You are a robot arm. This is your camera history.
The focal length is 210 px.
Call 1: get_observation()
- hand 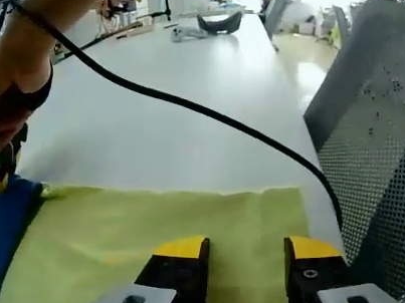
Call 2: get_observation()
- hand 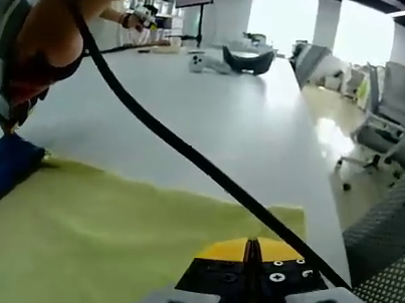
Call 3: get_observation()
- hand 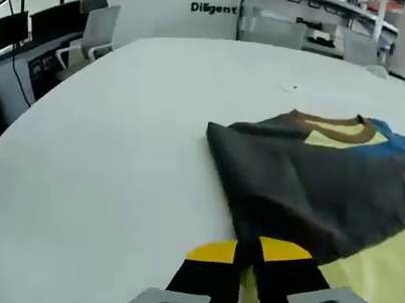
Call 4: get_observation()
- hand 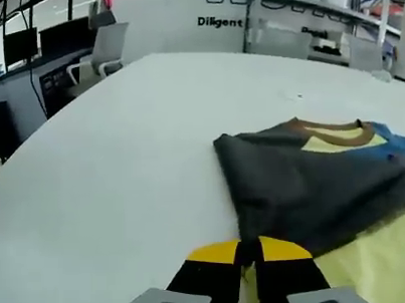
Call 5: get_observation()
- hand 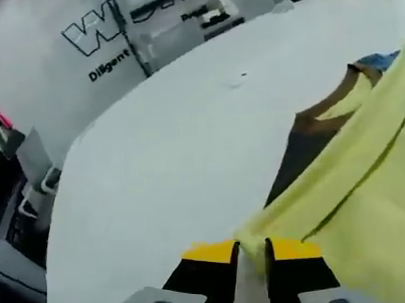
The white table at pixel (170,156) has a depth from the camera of 27.7 cm.
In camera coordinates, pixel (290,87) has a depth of 25.5 cm.
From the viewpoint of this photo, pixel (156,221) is 20.2 cm away.
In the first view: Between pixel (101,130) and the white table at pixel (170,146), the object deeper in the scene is pixel (101,130).
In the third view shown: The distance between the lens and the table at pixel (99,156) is 18.9 cm.
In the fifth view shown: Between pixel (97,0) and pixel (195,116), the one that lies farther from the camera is pixel (97,0).
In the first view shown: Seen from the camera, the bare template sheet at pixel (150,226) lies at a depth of 14.4 cm.
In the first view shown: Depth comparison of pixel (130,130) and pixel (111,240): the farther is pixel (130,130).
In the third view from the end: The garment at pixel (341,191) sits 14.6 cm from the camera.
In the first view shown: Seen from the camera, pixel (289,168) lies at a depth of 16.7 cm.
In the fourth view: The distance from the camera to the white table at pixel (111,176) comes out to 19.8 cm.
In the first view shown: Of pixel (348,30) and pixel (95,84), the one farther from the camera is pixel (348,30).
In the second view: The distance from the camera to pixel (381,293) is 8.0 cm.
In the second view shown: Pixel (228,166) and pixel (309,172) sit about 8.0 cm from each other.
